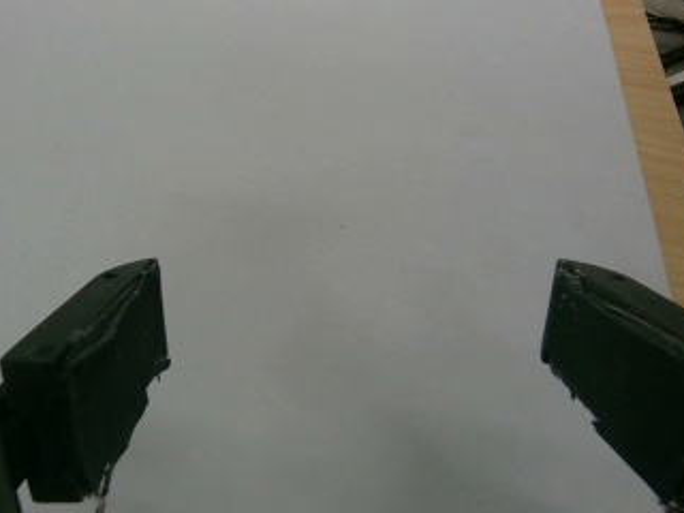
Along the optical axis, what's the offset from the spot at (618, 417) to the spot at (321, 287) in mm? A rough figure will do. -> 99
depth of the spot at (125, 482)
I need it in mm. A rough figure will do. -> 134
Say how far the spot at (554, 30) is from the spot at (381, 411). I need it in mm. A rough figure will do. -> 262
Less than 70 mm from the camera: is that where the spot at (381, 411) is? Answer yes or no. -> No.
Find the distance between the spot at (618, 417) and the spot at (125, 482). I need it in mm. A rough figure will do. -> 130
Work out how far the spot at (554, 30) is from the camera's viewpoint. I need it in mm. A rough figure will do. -> 292
